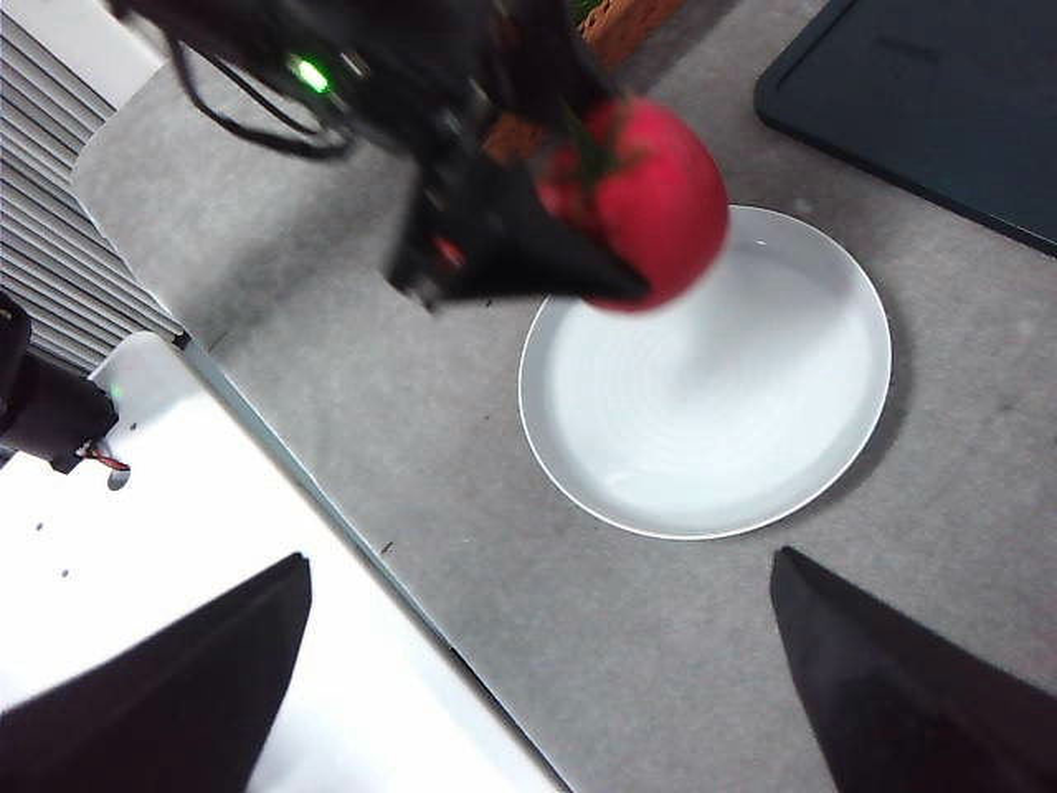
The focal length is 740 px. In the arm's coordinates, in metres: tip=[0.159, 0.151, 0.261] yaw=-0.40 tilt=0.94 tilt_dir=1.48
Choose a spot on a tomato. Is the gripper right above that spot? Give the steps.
Tomato: pixel (653, 184)
Going straight down, the gripper lands at: (755, 718)
Gap right in the picture ≈ 0.006 m, after correcting for the viewing angle (in raw pixels, the point is left of the landing spot)
Gap up in the picture ≈ 0.163 m
Picture right, in the arm's axes = (cos(yaw), sin(yaw)) = (cos(-0.40), sin(-0.40)) = (0.921, -0.389)
Picture up, in the arm's axes = (-sin(yaw), cos(yaw)) = (0.389, 0.921)
Move = gap right × picture right + gap up × picture up = 0.006 × (0.921, -0.389) + 0.163 × (0.389, 0.921) = (0.069, 0.148) m
Goal = tip + move = (0.159, 0.151) + (0.069, 0.148) = (0.228, 0.299) m
Distance to move = √(0.069² + 0.148²) = 0.163 m
Lined up (within 0.02 m)? 0.163 ≥ 0.02, so no
